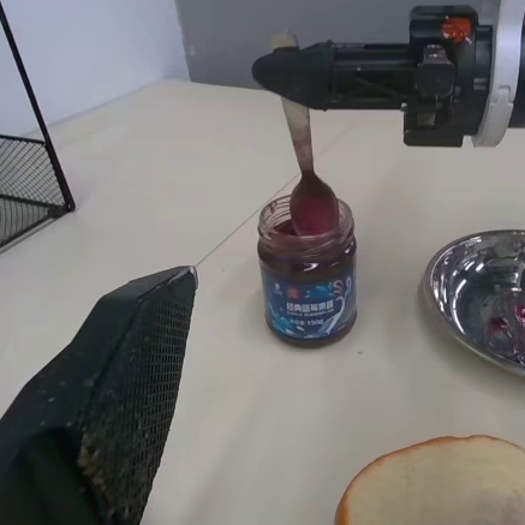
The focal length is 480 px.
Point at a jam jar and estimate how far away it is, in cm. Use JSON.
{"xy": [306, 272], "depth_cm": 24.6}
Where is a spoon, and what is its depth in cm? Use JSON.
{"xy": [306, 176], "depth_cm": 26.0}
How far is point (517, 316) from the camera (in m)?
0.30
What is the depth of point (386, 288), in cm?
32.5
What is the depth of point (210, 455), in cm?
22.7
